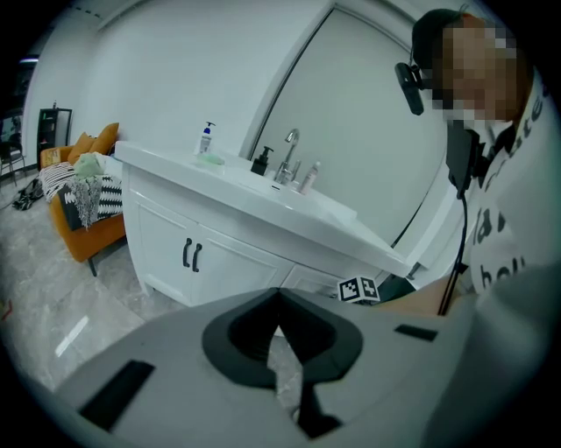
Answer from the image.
Point (350, 257): less than 20 cm from camera? (yes/no) No.
What is the Euclidean distance between point (351, 199) and point (350, 257) (centimetres)? 75.1
From this vantage point, how far off is point (273, 162) (centimetres)? 84.7
